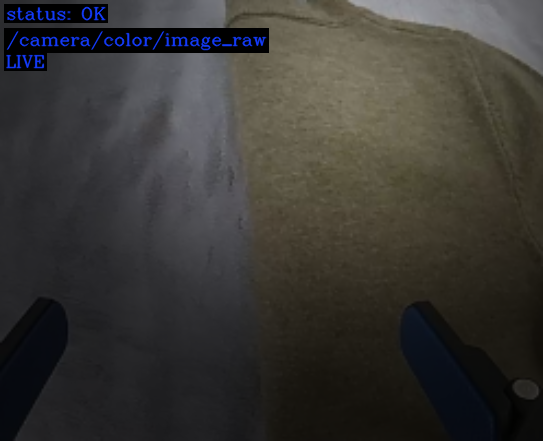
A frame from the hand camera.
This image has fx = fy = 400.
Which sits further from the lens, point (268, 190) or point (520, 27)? Point (520, 27).
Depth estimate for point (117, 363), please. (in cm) 28.6 centimeters.
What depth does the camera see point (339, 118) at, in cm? 28.8 centimeters.
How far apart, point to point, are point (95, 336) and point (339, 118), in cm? 25.4 centimeters.
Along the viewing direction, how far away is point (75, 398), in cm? 27.9 centimeters.
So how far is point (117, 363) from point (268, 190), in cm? 18.0 centimeters.
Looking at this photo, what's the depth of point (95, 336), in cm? 28.7 centimeters.
